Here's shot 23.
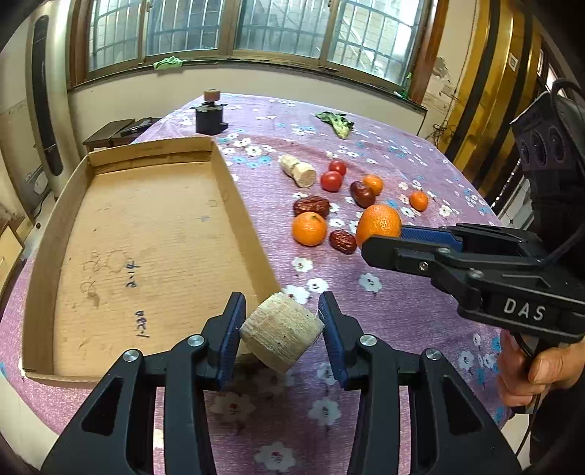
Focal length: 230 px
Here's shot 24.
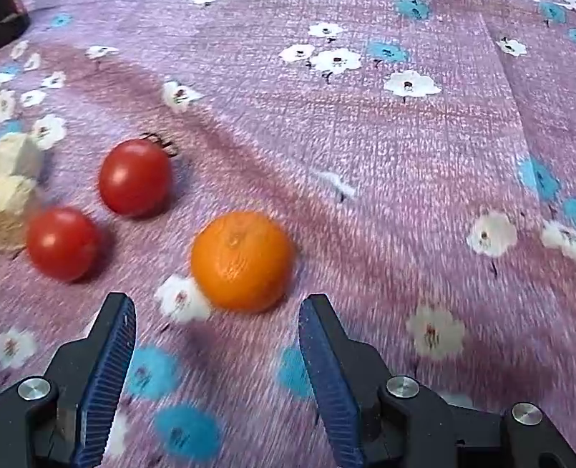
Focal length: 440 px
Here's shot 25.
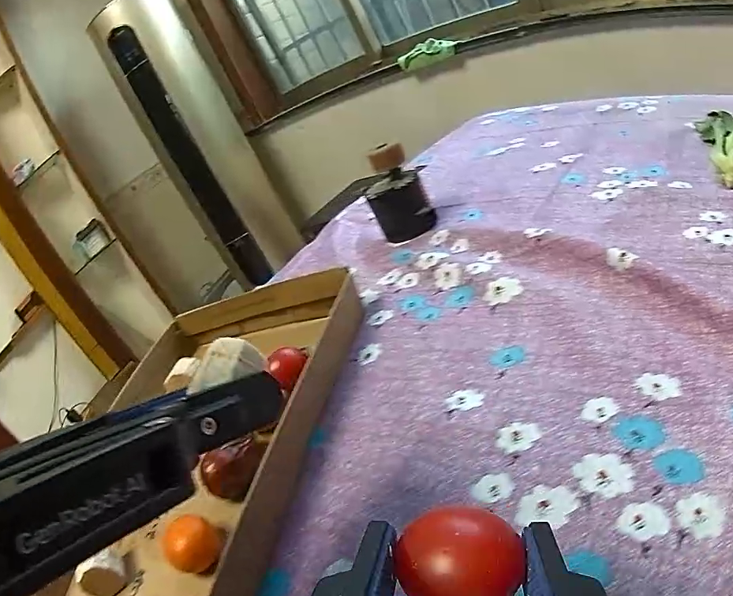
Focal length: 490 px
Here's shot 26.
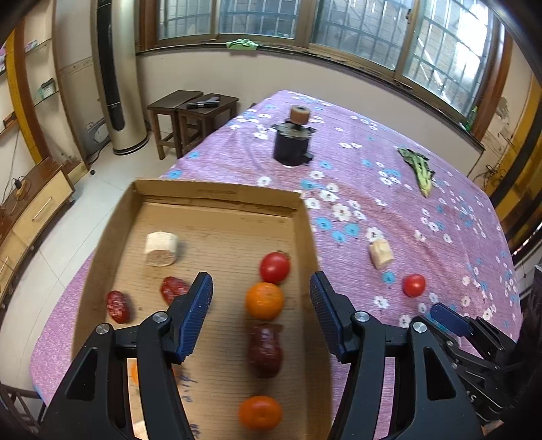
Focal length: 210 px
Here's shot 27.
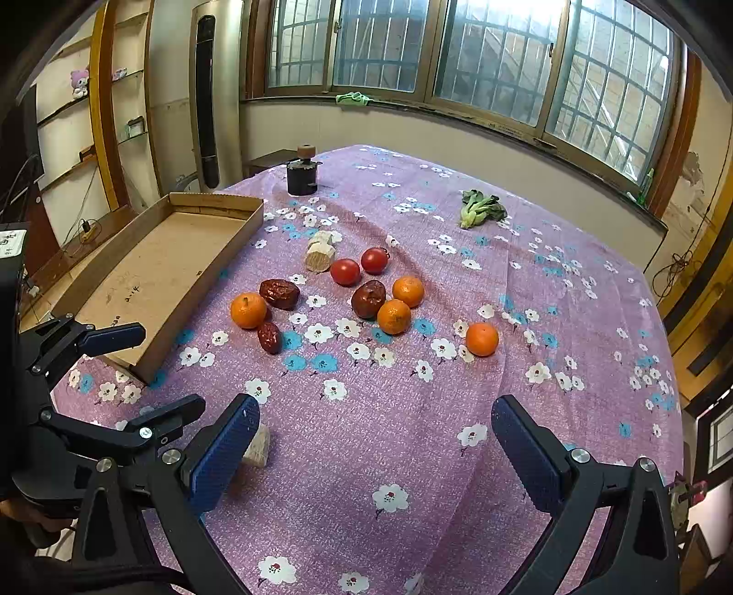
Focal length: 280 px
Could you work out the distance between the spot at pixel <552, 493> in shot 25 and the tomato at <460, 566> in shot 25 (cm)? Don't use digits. Eleven centimetres.
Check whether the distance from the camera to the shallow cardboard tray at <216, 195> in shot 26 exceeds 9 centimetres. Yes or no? Yes.
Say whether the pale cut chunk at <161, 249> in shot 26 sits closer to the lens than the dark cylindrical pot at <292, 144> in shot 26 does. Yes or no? Yes.
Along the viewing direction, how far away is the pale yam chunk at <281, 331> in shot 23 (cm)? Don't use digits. Nine centimetres.
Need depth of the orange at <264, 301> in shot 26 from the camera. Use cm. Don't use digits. Sixteen centimetres.
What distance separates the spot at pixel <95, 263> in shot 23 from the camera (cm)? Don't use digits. Sixteen centimetres.
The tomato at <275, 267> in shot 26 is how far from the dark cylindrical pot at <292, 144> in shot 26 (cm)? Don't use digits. Twenty centimetres.
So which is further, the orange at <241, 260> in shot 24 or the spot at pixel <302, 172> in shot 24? The spot at pixel <302, 172> in shot 24.
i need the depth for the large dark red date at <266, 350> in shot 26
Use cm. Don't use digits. Fourteen centimetres.
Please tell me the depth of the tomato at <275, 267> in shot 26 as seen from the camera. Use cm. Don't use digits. Nineteen centimetres.
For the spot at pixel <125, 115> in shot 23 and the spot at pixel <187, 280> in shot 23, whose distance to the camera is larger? The spot at pixel <125, 115> in shot 23.
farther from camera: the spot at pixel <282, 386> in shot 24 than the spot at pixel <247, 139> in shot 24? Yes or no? No.
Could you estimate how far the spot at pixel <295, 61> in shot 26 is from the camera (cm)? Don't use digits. Ninety-six centimetres.
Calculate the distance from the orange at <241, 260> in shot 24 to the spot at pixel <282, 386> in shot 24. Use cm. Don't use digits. Four centimetres.
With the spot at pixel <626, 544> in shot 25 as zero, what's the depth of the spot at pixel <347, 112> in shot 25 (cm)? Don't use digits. One hundred sixty-two centimetres.
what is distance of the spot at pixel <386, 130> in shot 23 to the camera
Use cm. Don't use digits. Sixty-five centimetres.
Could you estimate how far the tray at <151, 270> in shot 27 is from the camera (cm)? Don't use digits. Twenty-eight centimetres.
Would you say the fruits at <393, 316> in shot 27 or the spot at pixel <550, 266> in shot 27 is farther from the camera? The spot at pixel <550, 266> in shot 27.
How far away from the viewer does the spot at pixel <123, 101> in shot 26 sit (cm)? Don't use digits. One hundred eighteen centimetres.
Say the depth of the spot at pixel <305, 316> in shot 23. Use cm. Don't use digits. Ten centimetres.
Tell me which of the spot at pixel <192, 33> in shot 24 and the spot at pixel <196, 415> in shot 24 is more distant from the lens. The spot at pixel <192, 33> in shot 24.
